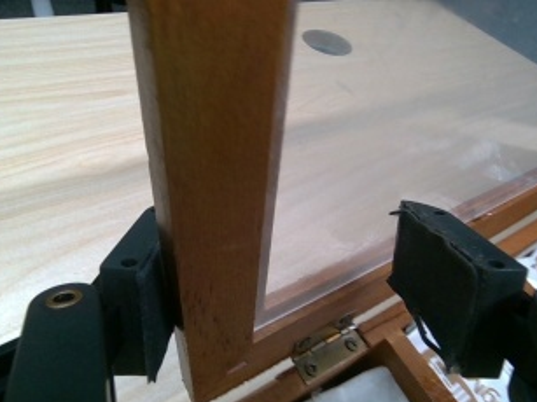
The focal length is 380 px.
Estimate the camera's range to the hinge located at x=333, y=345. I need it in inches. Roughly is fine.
5 in or so.
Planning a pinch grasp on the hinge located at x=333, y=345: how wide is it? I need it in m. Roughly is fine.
My estimate is 0.01 m.
